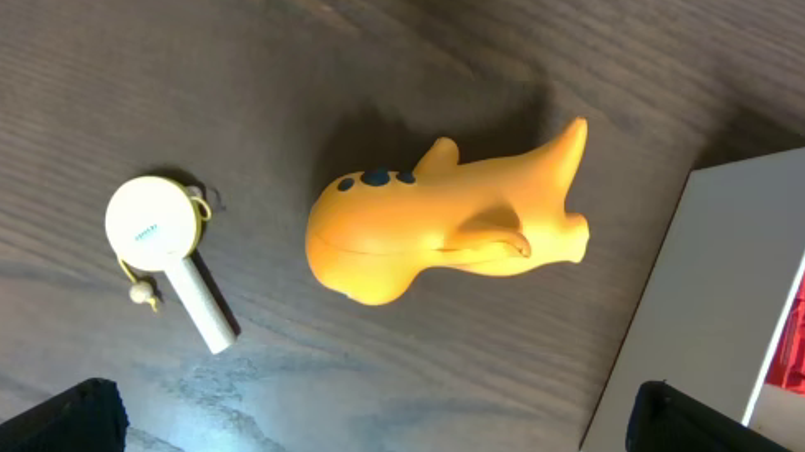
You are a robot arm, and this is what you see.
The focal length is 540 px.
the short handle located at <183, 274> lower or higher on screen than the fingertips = Higher
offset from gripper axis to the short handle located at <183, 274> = Left 9.8 cm and down 7.9 cm
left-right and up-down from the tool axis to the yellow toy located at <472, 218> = Right 4.8 cm and down 3.6 cm
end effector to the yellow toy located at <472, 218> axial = 15.2 cm
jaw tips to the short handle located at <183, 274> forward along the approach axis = 17.2 cm
